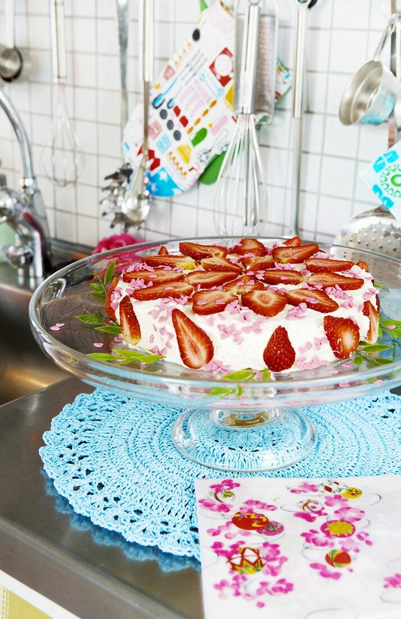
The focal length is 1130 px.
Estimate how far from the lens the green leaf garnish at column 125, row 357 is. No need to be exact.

0.90 meters

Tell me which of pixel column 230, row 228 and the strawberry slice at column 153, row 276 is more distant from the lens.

pixel column 230, row 228

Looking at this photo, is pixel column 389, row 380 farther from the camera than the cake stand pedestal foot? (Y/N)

N

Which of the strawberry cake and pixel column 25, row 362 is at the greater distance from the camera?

pixel column 25, row 362

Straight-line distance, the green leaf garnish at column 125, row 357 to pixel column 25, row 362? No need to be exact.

0.52 meters

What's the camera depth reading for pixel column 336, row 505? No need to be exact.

0.86 meters

